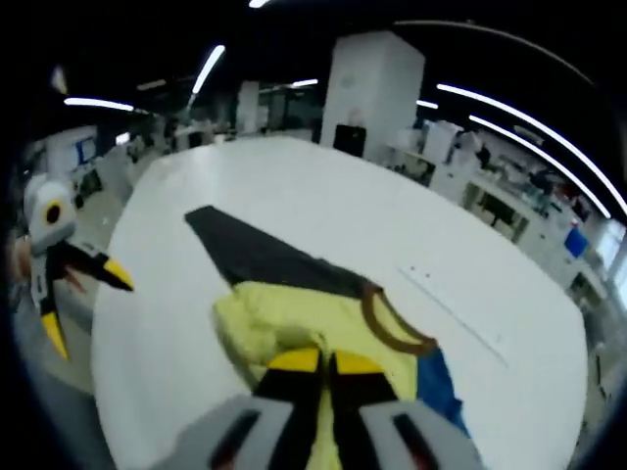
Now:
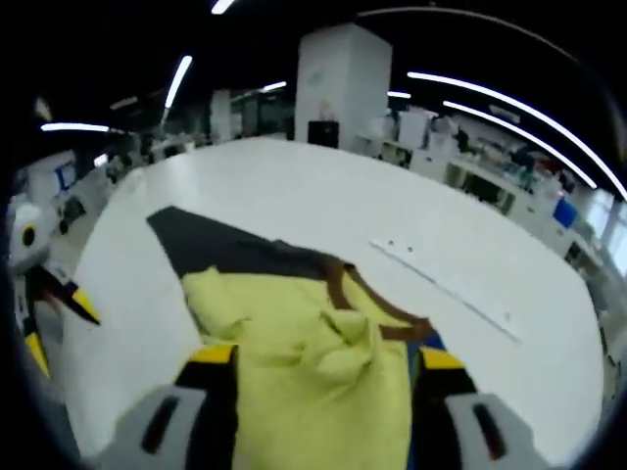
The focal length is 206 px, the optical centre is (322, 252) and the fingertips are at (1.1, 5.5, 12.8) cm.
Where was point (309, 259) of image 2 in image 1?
[347, 280]
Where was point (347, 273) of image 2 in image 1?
[377, 295]
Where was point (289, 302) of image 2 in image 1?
[332, 317]
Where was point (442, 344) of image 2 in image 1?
[444, 362]
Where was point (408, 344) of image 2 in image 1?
[418, 359]
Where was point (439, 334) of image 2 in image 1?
[443, 353]
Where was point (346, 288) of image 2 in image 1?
[376, 307]
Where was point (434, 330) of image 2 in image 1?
[439, 349]
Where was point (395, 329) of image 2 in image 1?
[409, 345]
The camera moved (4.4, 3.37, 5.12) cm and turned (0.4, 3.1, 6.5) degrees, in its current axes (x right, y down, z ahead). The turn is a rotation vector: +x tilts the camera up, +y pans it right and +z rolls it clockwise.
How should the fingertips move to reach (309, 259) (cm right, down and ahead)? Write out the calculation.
Same point in image 1: (347, 280)
Lens distortion: small
With the camera's turn undone = (347, 280) rotated by (-0.4, -3.1, -6.5) degrees = (339, 279)
Parallax in x = 339 - 309 = 30 px
Pixels from centre = 339 - 322 = 17 px
Depth = (focal length * move right - pixels from centre * move ahead) / parallax = (206 * 4.4 - 17 * 5.12) / 30 = (906.4 - 87.04) / 30 = 819.36 / 30 = 27.3 cm
Right of the camera = (x - centre x) * depth / focal length = (309 - 322) * 27.3 / 206 = -1.7 cm
Down from the camera = (y - centre y) * depth / focal length = (259 - 252) * 27.3 / 206 = 0.9 cm
Offset = (right, down, depth) - fingertips = (-1.7, 0.9, 27.3) - (1.1, 5.5, 12.8) = (-2.8, -4.6, 14.5) cm
Between the fingers? no
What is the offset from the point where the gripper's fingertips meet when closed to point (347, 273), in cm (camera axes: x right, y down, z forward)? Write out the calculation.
Same point in image 1: (377, 295)
Lens distortion: too large to triangulate
Estimated depth ≈ 26.3 cm
Right of the camera ≈ 3.1 cm
Down from the camera ≈ 2.8 cm
Offset = (right, down, depth) - fingertips = (3.1, 2.8, 26.3) - (1.1, 5.5, 12.8) = (2.0, -2.7, 13.5) cm
Between the fingers? no
